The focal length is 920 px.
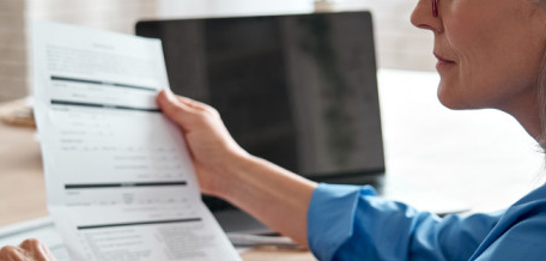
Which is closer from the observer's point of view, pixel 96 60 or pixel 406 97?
pixel 96 60

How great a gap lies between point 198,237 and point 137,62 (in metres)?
0.26

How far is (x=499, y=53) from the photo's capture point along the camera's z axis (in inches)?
37.6

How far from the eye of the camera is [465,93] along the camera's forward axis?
3.32ft

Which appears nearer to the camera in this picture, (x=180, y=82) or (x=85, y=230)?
(x=85, y=230)

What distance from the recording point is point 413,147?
1873 mm

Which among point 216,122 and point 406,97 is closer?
point 216,122

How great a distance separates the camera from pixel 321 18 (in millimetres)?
1596

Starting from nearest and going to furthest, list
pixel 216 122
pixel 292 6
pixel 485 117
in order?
1. pixel 216 122
2. pixel 485 117
3. pixel 292 6

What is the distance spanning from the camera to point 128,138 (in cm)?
122

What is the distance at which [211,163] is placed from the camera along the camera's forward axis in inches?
51.7

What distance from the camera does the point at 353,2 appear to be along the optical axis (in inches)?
146

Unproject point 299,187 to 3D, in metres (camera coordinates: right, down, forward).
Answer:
(0.04, 0.08, 1.29)

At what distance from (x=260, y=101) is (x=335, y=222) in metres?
0.35

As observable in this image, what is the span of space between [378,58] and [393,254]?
258 cm

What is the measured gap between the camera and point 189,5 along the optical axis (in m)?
3.85

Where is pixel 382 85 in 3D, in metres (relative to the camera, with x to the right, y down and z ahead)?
(0.30, -0.12, 2.49)

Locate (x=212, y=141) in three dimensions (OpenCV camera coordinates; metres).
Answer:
(-0.09, 0.02, 1.30)

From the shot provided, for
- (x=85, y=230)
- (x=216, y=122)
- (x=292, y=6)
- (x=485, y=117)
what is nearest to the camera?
(x=85, y=230)

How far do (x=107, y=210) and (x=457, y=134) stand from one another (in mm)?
1037

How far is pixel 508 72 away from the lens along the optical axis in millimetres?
956

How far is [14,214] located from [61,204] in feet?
0.87

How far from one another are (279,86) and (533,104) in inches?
24.6
